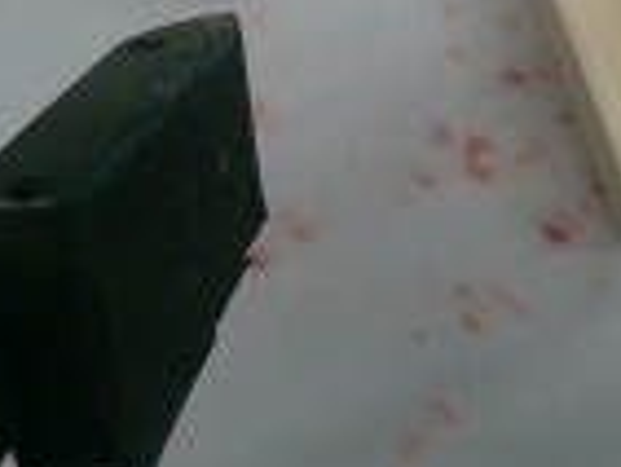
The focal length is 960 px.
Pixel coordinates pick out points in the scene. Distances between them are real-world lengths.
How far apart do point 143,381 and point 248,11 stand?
0.117m

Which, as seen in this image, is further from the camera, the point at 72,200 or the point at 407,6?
the point at 407,6

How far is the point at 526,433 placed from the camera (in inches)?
6.13

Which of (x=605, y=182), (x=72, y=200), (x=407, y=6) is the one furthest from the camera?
(x=407, y=6)

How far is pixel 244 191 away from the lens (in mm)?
108

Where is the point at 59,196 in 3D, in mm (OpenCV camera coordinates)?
(-18, -3, 78)

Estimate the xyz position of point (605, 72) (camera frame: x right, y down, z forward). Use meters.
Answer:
(0.054, -0.029, 0.168)

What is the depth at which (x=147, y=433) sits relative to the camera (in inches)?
3.46

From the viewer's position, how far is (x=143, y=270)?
0.087 m

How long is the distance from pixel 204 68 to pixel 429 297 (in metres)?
0.079

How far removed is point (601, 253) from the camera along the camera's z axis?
0.161 meters

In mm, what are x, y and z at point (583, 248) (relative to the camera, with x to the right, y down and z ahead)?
(47, 3, 162)

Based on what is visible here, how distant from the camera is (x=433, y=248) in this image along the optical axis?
16.9cm

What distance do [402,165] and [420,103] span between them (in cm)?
1.2

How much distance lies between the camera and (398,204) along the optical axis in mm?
172

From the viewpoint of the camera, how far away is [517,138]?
0.170 meters

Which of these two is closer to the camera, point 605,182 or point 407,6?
point 605,182

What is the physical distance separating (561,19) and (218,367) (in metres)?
0.085

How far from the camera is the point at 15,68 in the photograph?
7.80 inches

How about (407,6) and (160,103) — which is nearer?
(160,103)

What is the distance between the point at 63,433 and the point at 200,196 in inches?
0.98

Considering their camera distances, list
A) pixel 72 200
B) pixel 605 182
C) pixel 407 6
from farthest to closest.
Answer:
pixel 407 6
pixel 605 182
pixel 72 200
